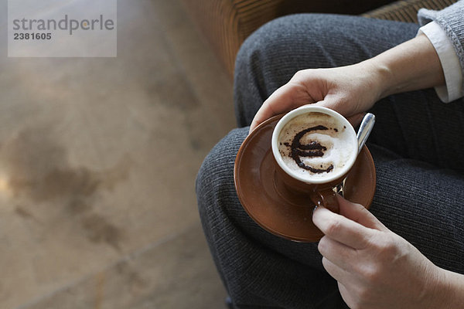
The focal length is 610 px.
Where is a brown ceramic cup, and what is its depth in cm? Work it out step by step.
Location: (306, 181)
Edge pixels: (314, 203), (315, 106)
Span in pixels = sqrt((315 - 314)**2 + (203 - 106)**2) = 97 px
Physical span ~ 9.4 cm
Distance from the camera = focal length * physical span / span in pixels = 610 * 9.4 / 97 = 59.1 cm
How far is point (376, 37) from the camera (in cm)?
73.5
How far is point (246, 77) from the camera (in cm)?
75.6
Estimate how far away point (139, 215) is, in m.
0.986
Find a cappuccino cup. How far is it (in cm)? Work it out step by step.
Location: (314, 152)
Edge pixels: (307, 105), (323, 205)
Span in pixels = sqrt((323 - 307)**2 + (205 - 105)**2) = 101 px
Physical span ~ 10.0 cm
Distance from the camera = focal length * physical span / span in pixels = 610 * 10.0 / 101 = 60.4 cm
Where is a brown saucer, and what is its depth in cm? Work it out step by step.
Location: (284, 202)
Edge pixels: (233, 177), (371, 202)
Span in pixels = sqrt((371 - 233)**2 + (202 - 177)**2) = 140 px
Physical span ~ 14.4 cm
Distance from the camera = focal length * physical span / span in pixels = 610 * 14.4 / 140 = 62.7 cm
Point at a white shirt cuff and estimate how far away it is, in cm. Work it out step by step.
Location: (445, 62)
Edge pixels: (433, 22), (456, 99)
Span in pixels = sqrt((456 - 433)**2 + (99 - 22)**2) = 80 px
Physical span ~ 9.0 cm
Distance from the camera = focal length * physical span / span in pixels = 610 * 9.0 / 80 = 68.6 cm
